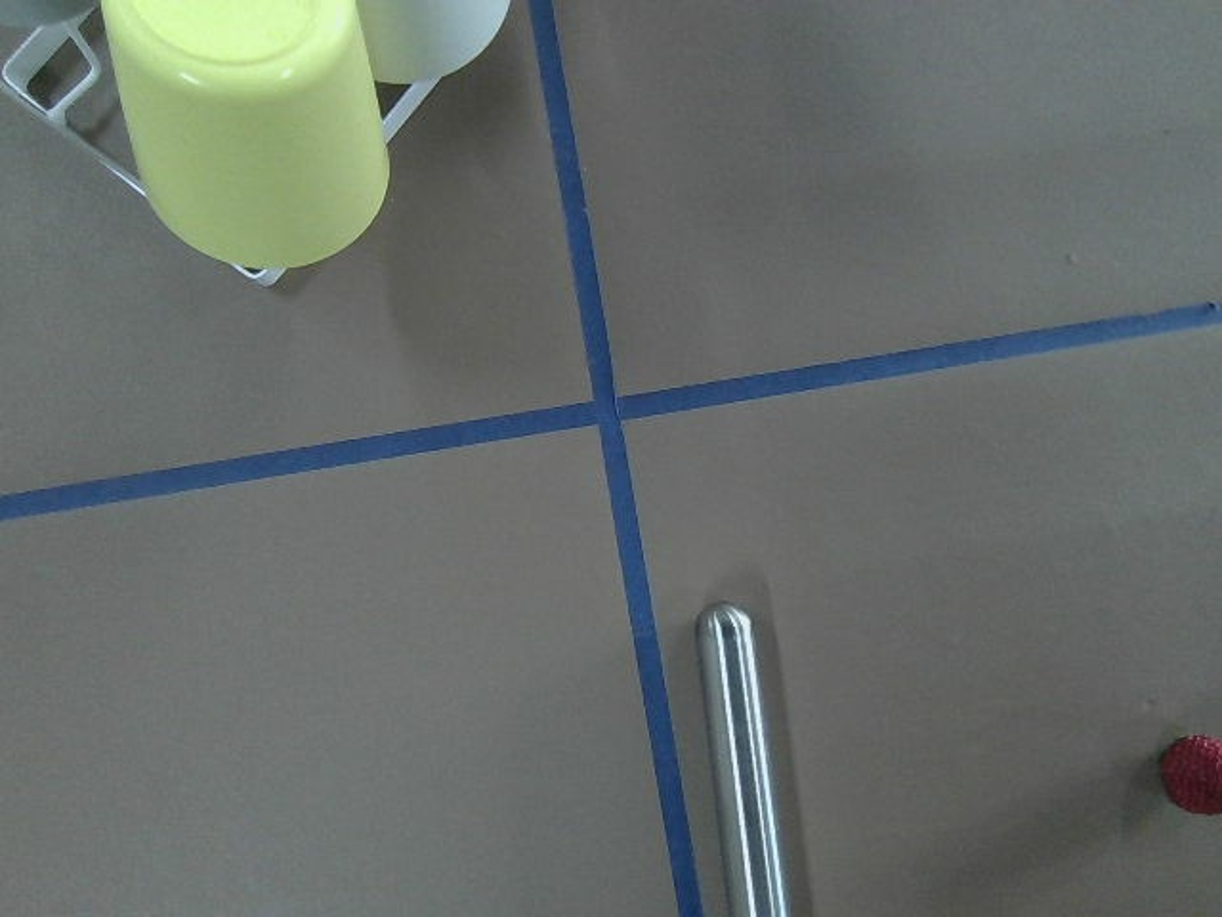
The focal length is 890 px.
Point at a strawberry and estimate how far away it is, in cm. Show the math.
Location: (1196, 770)
Opposite edges: (1190, 736), (1190, 812)
Size in the image = 812 - 736 = 76 px
Real size ≈ 3.0 cm
Depth = focal length * real size / size in the image = 890 * 3.0 / 76 = 35.1 cm
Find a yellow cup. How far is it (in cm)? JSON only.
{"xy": [251, 127], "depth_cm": 22.9}
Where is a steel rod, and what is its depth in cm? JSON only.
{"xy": [743, 763], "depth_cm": 35.0}
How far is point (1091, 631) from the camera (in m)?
0.370
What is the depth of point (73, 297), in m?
0.352
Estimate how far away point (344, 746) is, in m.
0.352
